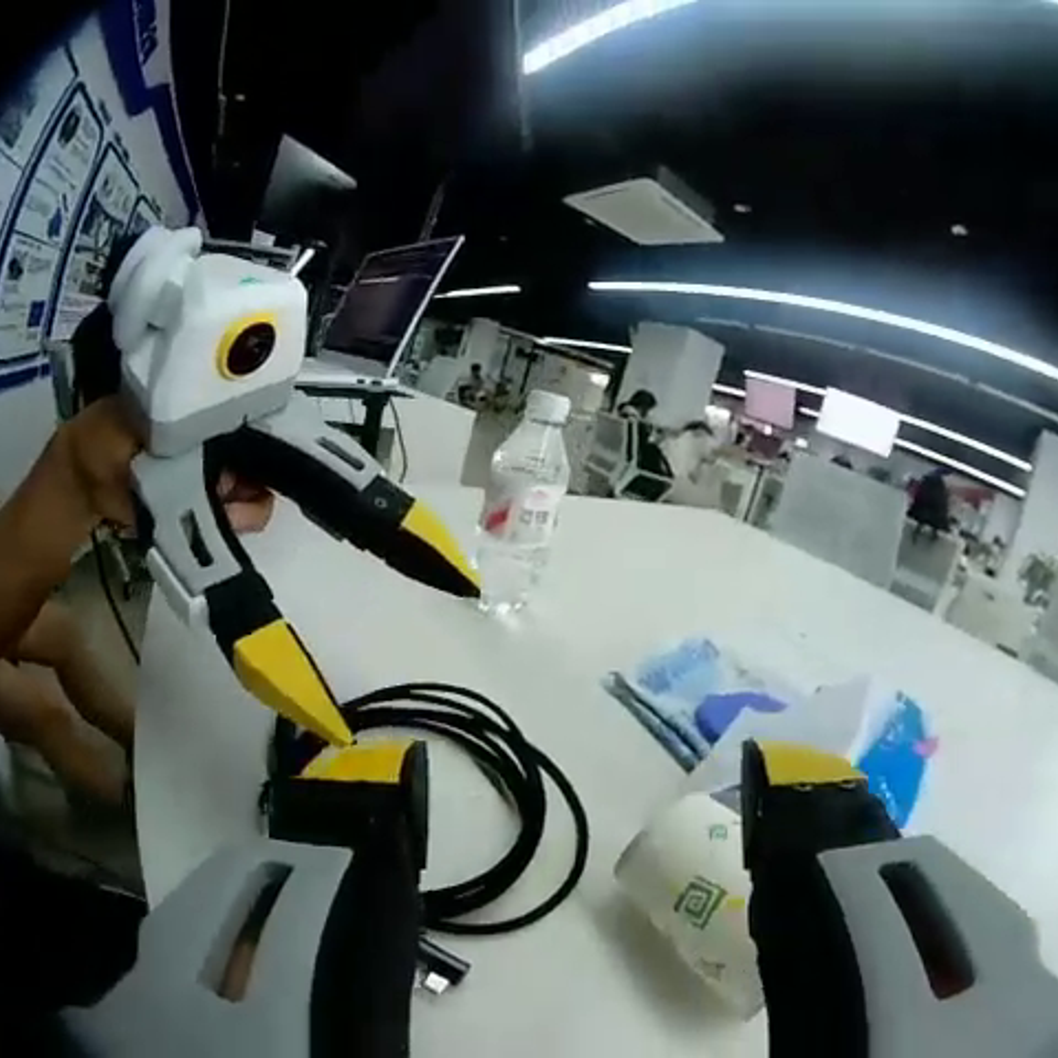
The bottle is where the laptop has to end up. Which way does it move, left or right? right
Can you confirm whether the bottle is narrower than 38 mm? nope
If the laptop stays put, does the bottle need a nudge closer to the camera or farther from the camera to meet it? farther
